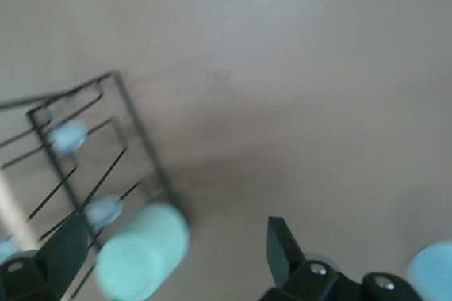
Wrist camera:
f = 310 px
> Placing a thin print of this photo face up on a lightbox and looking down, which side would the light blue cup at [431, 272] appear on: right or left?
right
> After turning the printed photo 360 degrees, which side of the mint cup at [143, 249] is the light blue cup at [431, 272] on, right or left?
right
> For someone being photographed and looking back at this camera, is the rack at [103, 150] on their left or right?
right
